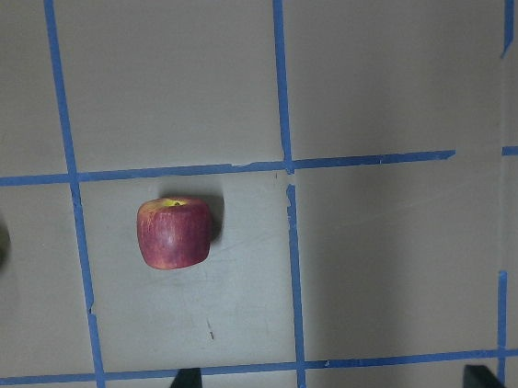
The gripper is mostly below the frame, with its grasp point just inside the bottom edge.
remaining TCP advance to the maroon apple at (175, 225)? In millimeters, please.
~258 mm.
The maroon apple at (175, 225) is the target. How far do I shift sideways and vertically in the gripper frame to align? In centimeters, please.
13.3 cm left, 2.5 cm up.
